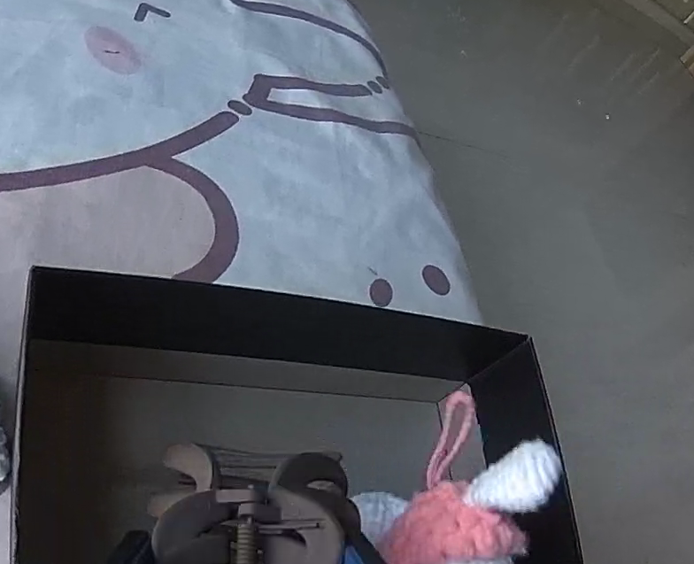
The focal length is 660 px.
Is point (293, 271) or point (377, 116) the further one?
point (377, 116)

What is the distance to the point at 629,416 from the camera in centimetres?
67.3

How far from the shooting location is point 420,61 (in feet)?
2.843

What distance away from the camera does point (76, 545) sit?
197 millimetres

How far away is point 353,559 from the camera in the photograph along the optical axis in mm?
123

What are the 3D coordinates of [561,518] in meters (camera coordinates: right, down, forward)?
(0.083, 0.085, 0.228)

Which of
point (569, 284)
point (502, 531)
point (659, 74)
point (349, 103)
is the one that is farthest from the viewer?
point (659, 74)

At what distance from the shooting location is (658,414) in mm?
706

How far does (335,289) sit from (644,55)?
157.8 centimetres

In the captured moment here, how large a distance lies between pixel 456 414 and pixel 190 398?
0.391 feet

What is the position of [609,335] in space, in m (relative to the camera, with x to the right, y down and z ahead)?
(0.309, 0.052, 0.733)

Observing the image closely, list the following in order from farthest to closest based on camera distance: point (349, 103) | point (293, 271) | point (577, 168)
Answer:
point (577, 168)
point (349, 103)
point (293, 271)

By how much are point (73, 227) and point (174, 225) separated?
4.7 cm

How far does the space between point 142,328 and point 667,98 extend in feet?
5.087

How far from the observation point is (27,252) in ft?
0.830

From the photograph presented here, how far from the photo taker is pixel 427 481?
0.879 feet

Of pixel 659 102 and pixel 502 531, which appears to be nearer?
pixel 502 531

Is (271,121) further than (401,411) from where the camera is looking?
Yes

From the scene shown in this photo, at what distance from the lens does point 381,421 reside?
287 mm

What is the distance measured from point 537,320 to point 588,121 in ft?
1.740

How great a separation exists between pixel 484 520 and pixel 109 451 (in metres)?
0.139

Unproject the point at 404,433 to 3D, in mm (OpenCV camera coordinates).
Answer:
(27, 67, 289)

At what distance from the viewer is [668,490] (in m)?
0.648
